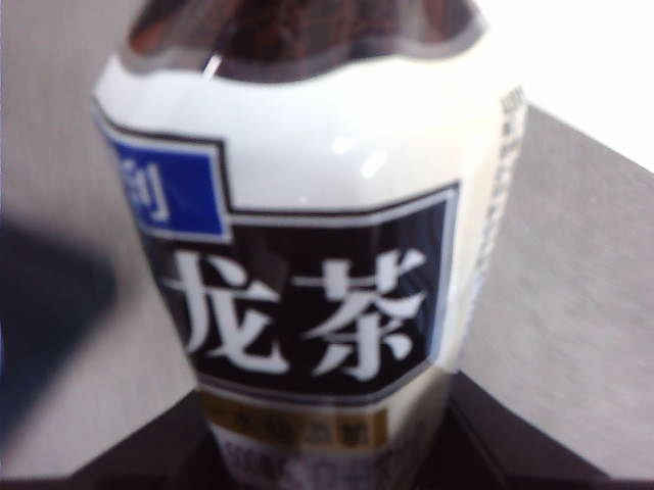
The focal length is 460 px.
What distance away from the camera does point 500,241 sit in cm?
32.6

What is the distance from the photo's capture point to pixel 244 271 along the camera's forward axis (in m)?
0.053

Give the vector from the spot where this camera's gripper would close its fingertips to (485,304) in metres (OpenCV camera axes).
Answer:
(0.102, 0.012, 0.192)

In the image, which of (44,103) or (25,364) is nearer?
(25,364)

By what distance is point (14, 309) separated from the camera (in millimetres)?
252

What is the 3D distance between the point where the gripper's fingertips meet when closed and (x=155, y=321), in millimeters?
193

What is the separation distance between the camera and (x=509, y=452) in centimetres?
7.2

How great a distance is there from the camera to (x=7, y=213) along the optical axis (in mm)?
275

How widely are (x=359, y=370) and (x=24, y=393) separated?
24.5 cm

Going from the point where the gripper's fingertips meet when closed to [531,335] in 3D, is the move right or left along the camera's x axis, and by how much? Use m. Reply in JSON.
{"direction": "right", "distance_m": 0.129}

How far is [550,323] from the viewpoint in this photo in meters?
0.306

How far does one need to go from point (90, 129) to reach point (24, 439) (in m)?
0.202

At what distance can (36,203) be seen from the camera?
11.29 inches

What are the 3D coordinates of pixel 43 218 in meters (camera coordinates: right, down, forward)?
(-0.179, -0.015, 0.284)

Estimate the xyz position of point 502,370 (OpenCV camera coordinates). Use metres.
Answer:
(0.110, 0.083, 0.304)

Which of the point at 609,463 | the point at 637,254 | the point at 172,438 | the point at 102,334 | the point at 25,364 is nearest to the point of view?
the point at 172,438

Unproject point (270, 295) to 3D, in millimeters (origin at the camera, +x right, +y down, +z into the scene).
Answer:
(-8, 6, 54)

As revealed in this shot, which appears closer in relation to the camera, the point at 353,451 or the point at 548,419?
the point at 353,451

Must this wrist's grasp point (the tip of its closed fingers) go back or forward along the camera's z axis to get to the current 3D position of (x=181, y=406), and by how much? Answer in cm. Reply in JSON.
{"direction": "back", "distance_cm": 3.6}

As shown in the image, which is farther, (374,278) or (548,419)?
(548,419)

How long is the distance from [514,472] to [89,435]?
244 mm

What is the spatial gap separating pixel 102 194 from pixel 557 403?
0.325m

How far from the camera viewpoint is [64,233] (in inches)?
11.20

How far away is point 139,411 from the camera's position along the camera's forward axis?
0.256 meters

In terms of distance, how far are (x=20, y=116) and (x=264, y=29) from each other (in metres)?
0.333

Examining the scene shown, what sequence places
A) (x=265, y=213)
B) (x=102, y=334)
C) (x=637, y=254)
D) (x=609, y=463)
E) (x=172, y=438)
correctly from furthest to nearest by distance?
(x=637, y=254) > (x=609, y=463) > (x=102, y=334) > (x=172, y=438) > (x=265, y=213)
